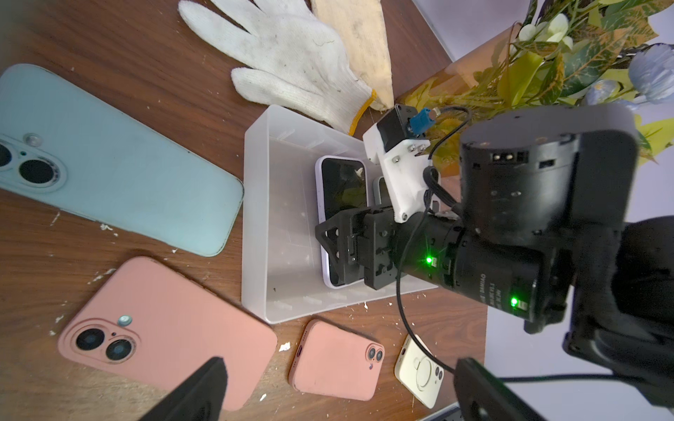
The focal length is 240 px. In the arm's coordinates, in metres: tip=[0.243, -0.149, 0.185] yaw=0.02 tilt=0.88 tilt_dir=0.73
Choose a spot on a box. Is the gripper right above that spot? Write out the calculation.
Box: at (284, 290)
Where the gripper would land: (214, 289)
Offset right in the image ~ 0.072 m
Offset up in the image ~ -0.010 m
Image right, in the arm's axes = (cos(yaw), sin(yaw)) = (cos(0.02), sin(0.02)) = (1.000, 0.020)
Image up, in the arm's axes = (-sin(yaw), cos(yaw)) = (-0.020, 1.000)
Move = offset right * image right + offset up * image up = 0.072 * (1.000, 0.020) + (-0.010) * (-0.020, 1.000) = (0.072, -0.009) m
Goal = tip + move = (0.243, -0.149) + (0.072, -0.009) = (0.315, -0.158) m
Distance to move = sqrt(0.072**2 + (-0.009)**2) = 0.073 m
Lined up (within 0.02 m)? 0.073 >= 0.02, so no
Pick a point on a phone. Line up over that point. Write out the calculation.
Phone: at (83, 160)
Where the gripper would land: (214, 289)
Offset right in the image ~ -0.088 m
Offset up in the image ~ 0.096 m
Image right, in the arm's axes = (cos(yaw), sin(yaw)) = (cos(0.02), sin(0.02)) = (1.000, 0.020)
Image up, in the arm's axes = (-sin(yaw), cos(yaw)) = (-0.020, 1.000)
Move = offset right * image right + offset up * image up = -0.088 * (1.000, 0.020) + 0.096 * (-0.020, 1.000) = (-0.090, 0.094) m
Goal = tip + move = (0.243, -0.149) + (-0.090, 0.094) = (0.153, -0.055) m
Distance to move = sqrt((-0.090)**2 + 0.094**2) = 0.130 m
Lined up before moving (within 0.02 m)? 0.130 >= 0.02, so no
